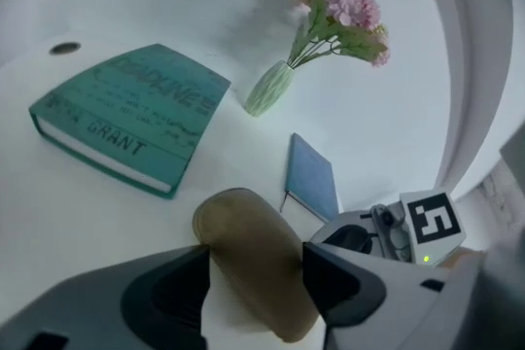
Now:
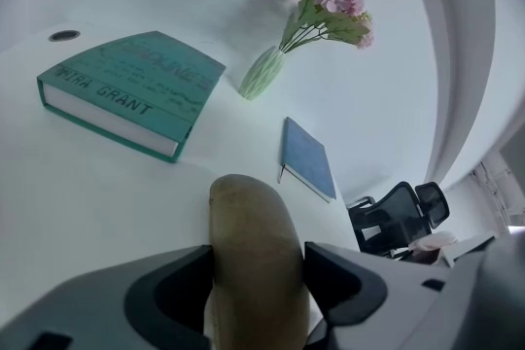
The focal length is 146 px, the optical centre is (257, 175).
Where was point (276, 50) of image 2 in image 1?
[284, 65]
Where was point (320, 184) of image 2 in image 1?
[324, 209]
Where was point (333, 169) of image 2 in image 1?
[340, 183]
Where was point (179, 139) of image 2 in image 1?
[173, 182]
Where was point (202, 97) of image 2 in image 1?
[202, 125]
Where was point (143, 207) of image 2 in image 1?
[140, 248]
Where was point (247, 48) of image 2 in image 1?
[254, 61]
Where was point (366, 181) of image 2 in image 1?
[371, 195]
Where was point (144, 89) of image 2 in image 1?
[138, 121]
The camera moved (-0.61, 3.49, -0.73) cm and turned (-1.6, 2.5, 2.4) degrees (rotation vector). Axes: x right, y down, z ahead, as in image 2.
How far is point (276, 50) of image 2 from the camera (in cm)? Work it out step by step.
Match in image 1: (284, 65)
Lens distortion: too large to triangulate
Estimated depth ≈ 22.7 cm
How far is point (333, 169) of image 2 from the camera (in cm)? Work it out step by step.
Match in image 1: (340, 183)
Lens distortion: too large to triangulate
Estimated depth ≈ 72.8 cm
